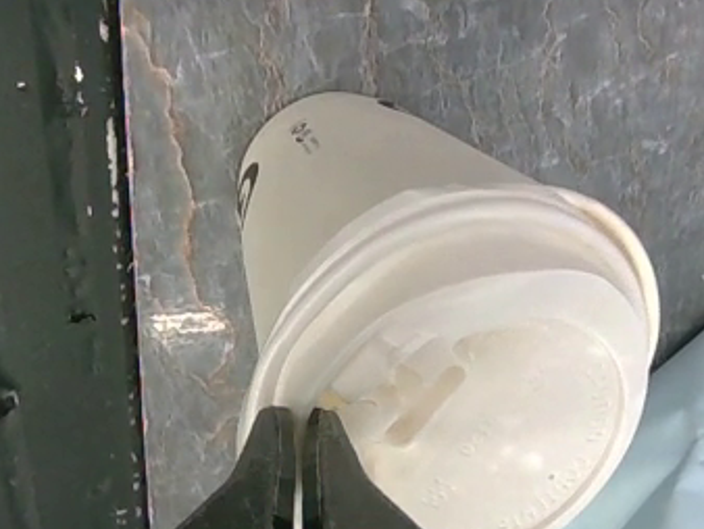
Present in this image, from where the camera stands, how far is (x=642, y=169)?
0.961 feet

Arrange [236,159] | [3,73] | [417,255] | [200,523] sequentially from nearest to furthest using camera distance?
[200,523]
[417,255]
[3,73]
[236,159]

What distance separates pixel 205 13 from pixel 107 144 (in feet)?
0.16

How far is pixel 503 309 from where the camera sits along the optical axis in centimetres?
14.2

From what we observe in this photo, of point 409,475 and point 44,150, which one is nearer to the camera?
point 409,475

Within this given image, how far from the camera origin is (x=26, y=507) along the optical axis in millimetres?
299

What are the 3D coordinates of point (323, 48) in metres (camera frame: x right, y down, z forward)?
(-0.009, -0.063, 0.244)

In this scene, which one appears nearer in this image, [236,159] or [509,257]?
[509,257]

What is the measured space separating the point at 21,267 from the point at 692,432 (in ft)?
0.79

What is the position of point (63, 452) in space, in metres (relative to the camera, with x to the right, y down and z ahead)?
(-0.107, 0.069, 0.292)

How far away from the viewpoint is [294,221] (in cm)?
17.9

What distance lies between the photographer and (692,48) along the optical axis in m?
0.27

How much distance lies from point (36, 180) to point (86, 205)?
1.6cm

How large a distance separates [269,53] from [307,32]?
1.2 centimetres

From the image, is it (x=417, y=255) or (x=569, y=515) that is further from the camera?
(x=569, y=515)

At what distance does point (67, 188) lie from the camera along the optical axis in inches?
9.62

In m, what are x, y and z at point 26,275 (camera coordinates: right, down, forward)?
(-0.104, 0.004, 0.254)

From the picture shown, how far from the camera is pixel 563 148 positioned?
0.28 meters

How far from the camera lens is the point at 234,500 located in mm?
97

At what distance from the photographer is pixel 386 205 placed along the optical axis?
145 mm

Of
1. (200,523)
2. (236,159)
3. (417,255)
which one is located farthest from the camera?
(236,159)

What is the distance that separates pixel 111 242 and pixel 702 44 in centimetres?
20.2

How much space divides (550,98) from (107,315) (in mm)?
163
